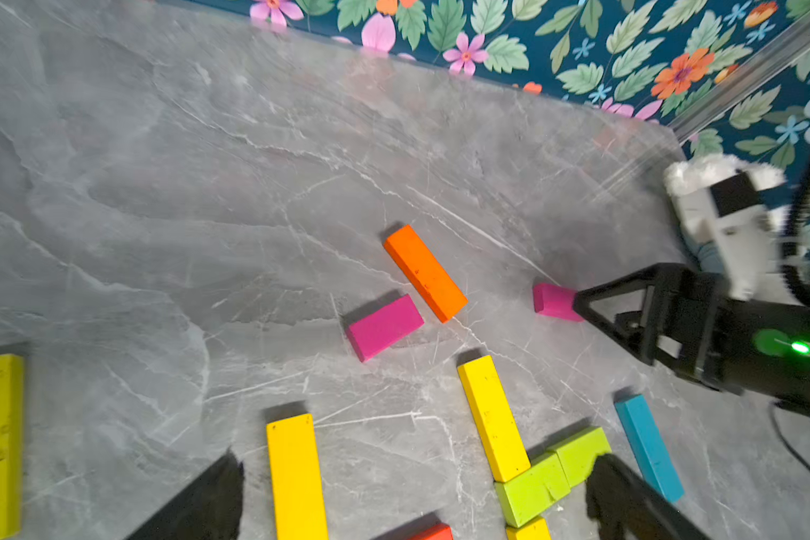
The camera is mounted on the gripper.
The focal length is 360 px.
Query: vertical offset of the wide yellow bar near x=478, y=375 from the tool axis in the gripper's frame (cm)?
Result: 12.8 centimetres down.
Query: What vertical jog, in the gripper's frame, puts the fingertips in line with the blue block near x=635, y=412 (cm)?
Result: 19.3 centimetres down.
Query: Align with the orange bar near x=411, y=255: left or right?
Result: Left.
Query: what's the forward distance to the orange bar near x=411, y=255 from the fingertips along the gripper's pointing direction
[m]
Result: 0.237 metres.
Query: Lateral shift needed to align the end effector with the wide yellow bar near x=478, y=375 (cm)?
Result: 4.7 centimetres right.
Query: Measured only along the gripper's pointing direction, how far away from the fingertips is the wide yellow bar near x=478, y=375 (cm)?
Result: 17.4 centimetres.
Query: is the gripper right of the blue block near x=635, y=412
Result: No.
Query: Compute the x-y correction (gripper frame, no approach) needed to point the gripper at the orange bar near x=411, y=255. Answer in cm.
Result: 1.2 centimetres left and 5.0 centimetres down.
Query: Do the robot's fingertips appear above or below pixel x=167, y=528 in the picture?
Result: Above.
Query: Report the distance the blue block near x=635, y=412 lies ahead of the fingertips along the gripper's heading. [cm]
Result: 19.5 centimetres.
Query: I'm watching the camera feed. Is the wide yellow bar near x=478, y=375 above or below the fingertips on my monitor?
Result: Above.
